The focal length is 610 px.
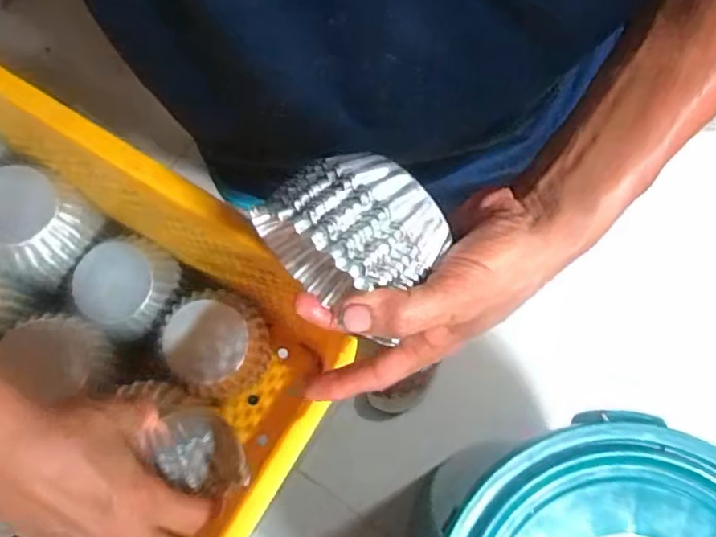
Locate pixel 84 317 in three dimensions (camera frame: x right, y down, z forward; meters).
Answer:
(-0.252, 0.044, 0.561)

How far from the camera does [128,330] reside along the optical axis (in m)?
0.584

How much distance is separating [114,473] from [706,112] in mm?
371

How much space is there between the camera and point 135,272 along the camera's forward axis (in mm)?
579

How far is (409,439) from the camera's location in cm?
116.7

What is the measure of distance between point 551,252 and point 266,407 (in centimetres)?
45.5

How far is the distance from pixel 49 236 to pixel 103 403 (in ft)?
0.775

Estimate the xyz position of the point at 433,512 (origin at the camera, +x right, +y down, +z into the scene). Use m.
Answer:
(0.132, 0.427, 1.084)

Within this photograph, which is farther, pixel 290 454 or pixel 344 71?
pixel 290 454

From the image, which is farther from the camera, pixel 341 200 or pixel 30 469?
pixel 30 469

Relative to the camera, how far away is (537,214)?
0.310 metres

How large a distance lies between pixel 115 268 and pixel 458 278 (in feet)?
1.334

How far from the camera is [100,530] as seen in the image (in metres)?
0.353

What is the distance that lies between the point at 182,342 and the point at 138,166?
7.89 inches

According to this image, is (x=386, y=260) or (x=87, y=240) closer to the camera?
(x=386, y=260)

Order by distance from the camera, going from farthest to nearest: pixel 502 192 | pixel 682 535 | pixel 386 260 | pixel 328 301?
pixel 682 535, pixel 328 301, pixel 502 192, pixel 386 260

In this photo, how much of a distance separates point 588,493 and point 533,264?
495 mm

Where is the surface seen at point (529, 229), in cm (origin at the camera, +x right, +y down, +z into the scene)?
(8.5, -2.0, 30.3)

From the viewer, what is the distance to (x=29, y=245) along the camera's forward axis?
53.8cm

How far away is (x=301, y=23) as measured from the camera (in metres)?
0.273

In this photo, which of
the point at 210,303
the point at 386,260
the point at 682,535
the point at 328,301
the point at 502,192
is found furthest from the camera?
the point at 682,535

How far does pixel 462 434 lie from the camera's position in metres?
1.147

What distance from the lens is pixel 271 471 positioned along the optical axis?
1.262 ft
